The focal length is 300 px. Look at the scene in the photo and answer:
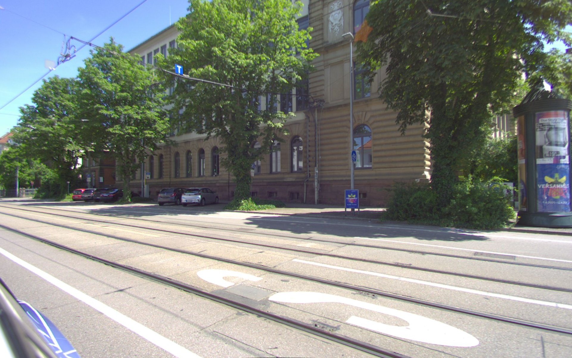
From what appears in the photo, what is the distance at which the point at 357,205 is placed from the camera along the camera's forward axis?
1415 cm

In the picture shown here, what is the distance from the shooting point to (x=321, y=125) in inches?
866

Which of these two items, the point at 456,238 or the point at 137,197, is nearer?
the point at 456,238

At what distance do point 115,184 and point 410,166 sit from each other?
41988 millimetres

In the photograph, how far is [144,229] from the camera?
35.6 feet

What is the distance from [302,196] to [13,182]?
59693 mm

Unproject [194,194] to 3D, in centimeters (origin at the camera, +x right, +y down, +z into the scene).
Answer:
(-663, 121, 2271)

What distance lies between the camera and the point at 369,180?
19611 millimetres

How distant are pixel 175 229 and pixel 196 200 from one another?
11932 millimetres

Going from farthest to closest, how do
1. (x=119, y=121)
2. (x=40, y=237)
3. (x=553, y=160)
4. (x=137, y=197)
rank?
(x=137, y=197), (x=119, y=121), (x=553, y=160), (x=40, y=237)

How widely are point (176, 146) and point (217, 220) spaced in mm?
17949

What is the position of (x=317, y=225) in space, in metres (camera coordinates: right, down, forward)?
(1.44, 1.82, 11.80)

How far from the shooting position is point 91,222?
13542 millimetres

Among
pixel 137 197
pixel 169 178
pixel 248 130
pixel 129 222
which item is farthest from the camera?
pixel 169 178

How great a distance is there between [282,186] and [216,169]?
1261 centimetres

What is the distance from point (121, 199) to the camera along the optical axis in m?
31.5

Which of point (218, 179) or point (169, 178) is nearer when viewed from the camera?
point (218, 179)

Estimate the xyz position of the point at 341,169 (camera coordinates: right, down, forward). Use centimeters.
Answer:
(423, -58, 2098)

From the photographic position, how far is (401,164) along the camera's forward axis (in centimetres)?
1849

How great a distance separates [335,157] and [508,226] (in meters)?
12.0

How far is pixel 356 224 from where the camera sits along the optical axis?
12.1 metres

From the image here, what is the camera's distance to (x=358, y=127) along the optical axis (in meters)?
20.7

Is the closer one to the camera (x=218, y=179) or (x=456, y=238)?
(x=456, y=238)
